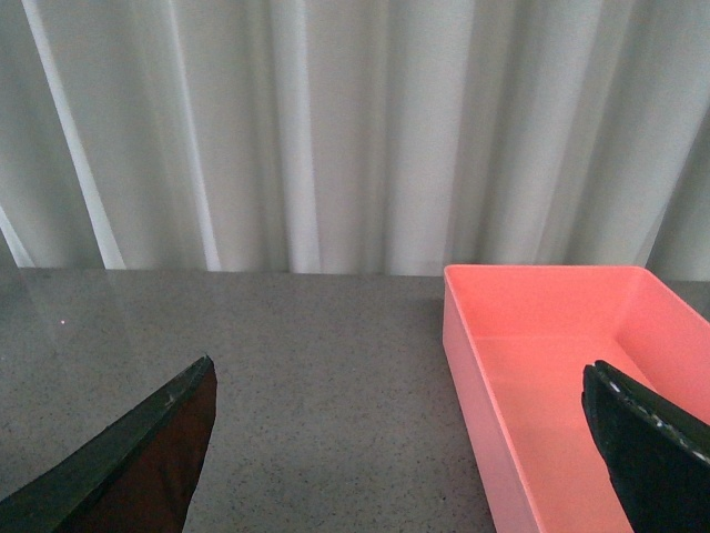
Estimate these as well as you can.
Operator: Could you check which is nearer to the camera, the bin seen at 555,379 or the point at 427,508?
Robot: The point at 427,508.
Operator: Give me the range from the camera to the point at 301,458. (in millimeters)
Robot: 414 mm.
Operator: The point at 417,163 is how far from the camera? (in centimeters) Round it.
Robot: 62 cm.
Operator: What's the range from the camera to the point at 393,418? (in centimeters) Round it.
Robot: 45 cm.
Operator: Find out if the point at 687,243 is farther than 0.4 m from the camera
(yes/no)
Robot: Yes.
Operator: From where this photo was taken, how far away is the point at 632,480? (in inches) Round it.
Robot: 3 in.
